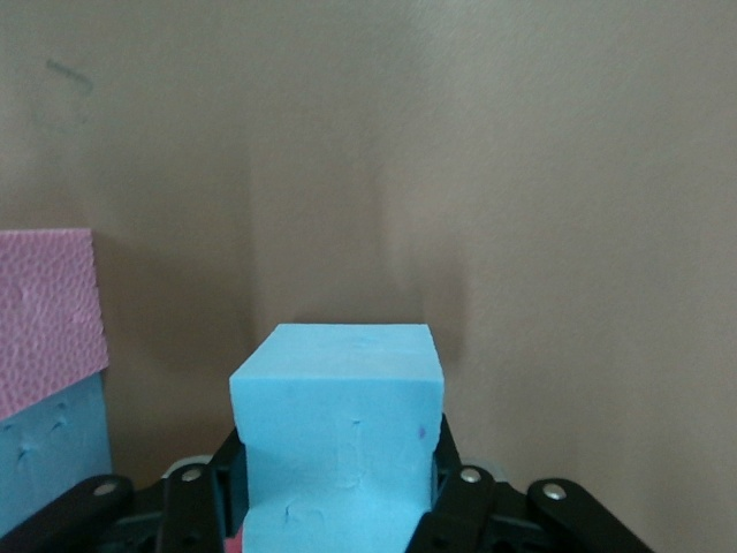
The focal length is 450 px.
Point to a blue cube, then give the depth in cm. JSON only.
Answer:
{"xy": [341, 432], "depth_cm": 12.8}

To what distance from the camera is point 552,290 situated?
0.177m

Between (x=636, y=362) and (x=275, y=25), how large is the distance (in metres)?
0.194

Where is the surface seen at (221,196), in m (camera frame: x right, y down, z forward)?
(-0.060, -0.034, 0.178)

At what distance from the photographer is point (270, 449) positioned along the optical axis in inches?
5.12

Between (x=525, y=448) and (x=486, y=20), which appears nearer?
(x=486, y=20)

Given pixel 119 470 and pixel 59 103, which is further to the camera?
pixel 119 470

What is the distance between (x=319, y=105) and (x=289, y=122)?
13 millimetres

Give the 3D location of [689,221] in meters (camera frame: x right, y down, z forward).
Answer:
(0.123, -0.023, 0.171)

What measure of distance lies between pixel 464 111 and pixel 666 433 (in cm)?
15.5

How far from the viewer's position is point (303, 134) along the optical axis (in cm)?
17.4

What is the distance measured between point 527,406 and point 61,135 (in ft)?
0.721

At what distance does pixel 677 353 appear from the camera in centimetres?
17.8

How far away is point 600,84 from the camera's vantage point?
166mm

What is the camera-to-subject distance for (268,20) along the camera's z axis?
168 millimetres

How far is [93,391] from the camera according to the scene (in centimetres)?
18.8

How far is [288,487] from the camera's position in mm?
132

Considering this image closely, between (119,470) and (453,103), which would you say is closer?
(453,103)
